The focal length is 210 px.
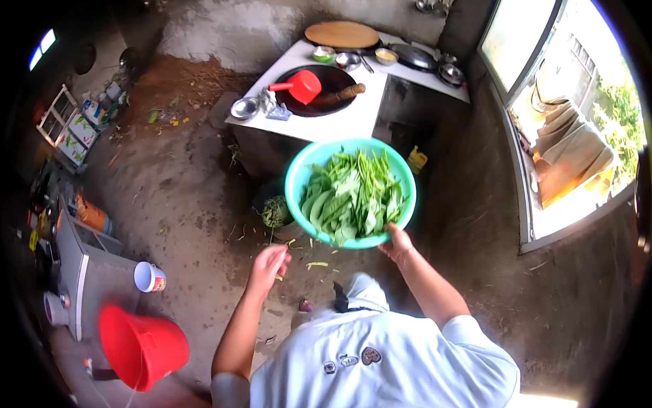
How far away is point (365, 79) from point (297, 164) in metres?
0.735

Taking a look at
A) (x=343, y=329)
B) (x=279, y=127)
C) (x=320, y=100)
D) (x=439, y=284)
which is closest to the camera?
(x=343, y=329)

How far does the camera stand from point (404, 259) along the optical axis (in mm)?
459

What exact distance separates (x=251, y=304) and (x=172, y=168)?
1.898 metres

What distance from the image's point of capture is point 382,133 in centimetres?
160.9

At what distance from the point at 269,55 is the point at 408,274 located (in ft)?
7.859

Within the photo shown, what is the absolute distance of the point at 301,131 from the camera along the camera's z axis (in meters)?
0.858

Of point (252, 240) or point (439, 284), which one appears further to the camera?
point (252, 240)

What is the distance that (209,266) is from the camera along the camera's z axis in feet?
4.454

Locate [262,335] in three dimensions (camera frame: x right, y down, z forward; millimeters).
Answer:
(-438, 914, 1222)

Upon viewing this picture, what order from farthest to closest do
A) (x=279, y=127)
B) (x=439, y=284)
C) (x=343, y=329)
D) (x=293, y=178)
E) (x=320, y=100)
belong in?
1. (x=320, y=100)
2. (x=279, y=127)
3. (x=293, y=178)
4. (x=439, y=284)
5. (x=343, y=329)

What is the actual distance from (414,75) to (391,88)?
18.4 centimetres

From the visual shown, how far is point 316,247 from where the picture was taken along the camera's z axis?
4.706 ft

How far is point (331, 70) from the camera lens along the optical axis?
1.019 m

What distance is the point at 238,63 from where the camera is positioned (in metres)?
1.810

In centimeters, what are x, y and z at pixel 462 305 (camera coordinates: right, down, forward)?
(27.8, 21.1, 33.3)

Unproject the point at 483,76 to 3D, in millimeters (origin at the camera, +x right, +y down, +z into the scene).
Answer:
(962, -770, 847)

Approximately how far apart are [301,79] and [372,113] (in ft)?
1.296

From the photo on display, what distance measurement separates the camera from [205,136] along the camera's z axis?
1.775m

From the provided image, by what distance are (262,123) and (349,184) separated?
0.558 m

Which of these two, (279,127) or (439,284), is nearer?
(439,284)

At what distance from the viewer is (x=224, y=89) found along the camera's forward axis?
1.905 m

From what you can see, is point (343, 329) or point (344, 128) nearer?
point (343, 329)
